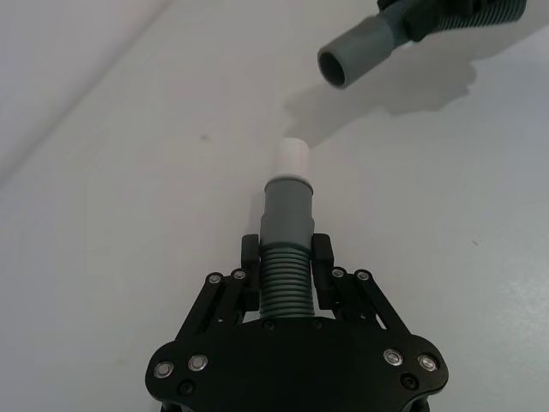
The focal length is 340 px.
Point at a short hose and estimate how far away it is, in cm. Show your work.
Pixel: (285, 278)
Edges: (260, 228), (313, 228)
Size in the image = 313 − 260 = 53 px
Actual size ≈ 2.4 cm
Distance from the camera = focal length × actual size ÷ size in the image = 340 × 2.4 ÷ 53 = 15.4 cm
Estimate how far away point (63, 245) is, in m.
0.181
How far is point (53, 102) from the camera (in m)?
0.284
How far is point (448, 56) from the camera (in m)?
0.301
